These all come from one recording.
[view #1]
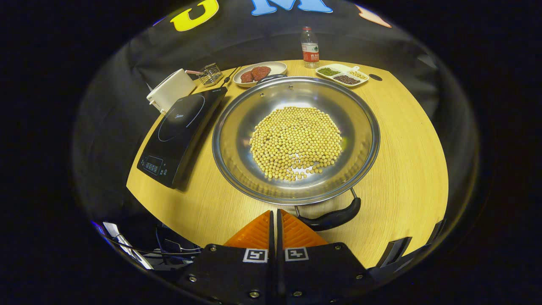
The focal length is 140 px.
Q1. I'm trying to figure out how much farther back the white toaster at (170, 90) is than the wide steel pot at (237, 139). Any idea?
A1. 0.162m

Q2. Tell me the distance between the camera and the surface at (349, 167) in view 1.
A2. 0.172m

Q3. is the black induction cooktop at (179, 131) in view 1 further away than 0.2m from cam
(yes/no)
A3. yes

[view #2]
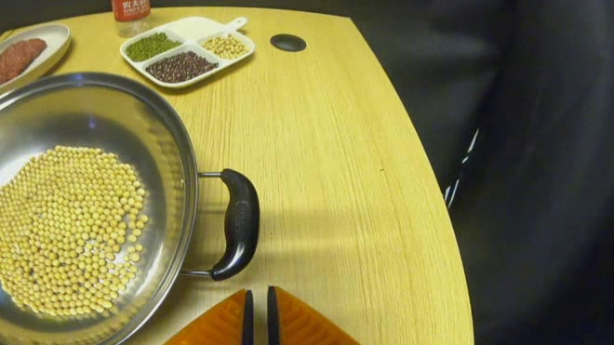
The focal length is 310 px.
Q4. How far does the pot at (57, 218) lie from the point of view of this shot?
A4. 0.184m

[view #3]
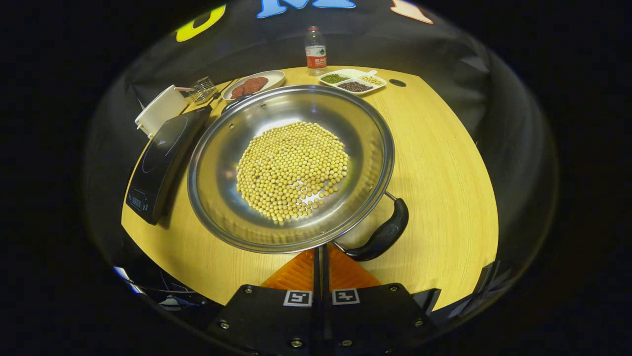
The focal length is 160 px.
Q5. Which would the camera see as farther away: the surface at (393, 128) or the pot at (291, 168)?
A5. the surface at (393, 128)

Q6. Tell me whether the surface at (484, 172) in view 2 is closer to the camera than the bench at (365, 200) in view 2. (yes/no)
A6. no

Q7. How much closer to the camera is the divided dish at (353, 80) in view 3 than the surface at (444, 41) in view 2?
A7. 0.172m

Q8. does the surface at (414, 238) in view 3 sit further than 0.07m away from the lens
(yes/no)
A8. yes

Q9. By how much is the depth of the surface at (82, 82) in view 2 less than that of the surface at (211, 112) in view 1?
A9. 0.100m

